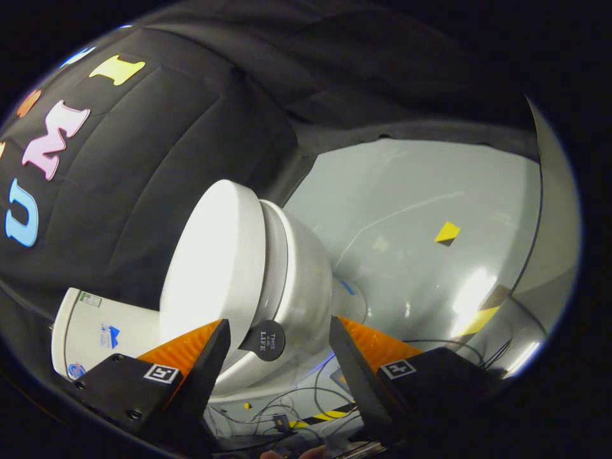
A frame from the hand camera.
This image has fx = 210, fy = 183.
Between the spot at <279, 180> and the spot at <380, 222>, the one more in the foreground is the spot at <380, 222>.
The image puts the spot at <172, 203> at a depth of 0.679 m.
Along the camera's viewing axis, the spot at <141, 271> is 0.656 m out.
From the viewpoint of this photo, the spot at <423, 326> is 0.338 m away.
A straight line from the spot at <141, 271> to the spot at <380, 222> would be 0.919 m long.
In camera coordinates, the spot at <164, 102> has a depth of 0.506 m.
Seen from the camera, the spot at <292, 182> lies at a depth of 0.990 m.
